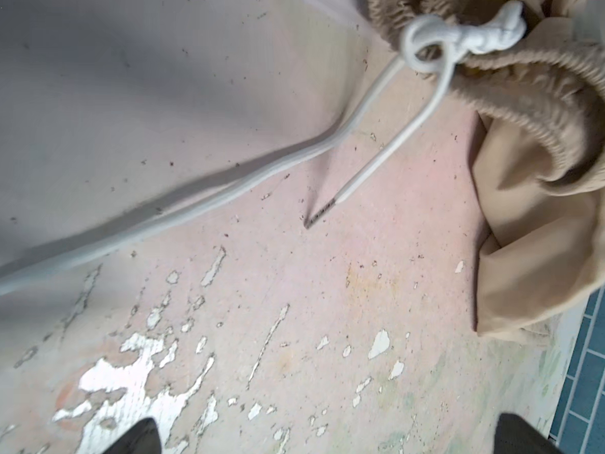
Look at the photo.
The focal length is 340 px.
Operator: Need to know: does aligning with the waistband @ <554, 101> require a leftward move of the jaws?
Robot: nope
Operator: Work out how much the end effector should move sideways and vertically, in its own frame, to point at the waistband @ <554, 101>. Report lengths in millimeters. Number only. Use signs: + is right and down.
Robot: [112, -66]
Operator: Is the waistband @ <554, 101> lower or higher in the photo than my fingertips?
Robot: higher
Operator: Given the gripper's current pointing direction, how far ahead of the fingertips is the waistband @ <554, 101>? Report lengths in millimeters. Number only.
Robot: 110
